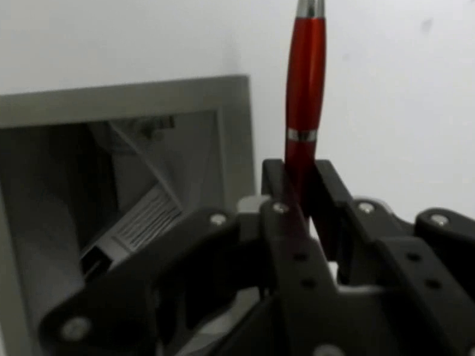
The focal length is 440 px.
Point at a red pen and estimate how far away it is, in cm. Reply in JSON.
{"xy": [307, 45], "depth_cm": 14.4}
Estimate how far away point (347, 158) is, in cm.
22.8
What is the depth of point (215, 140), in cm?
23.2
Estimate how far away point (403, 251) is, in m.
0.100
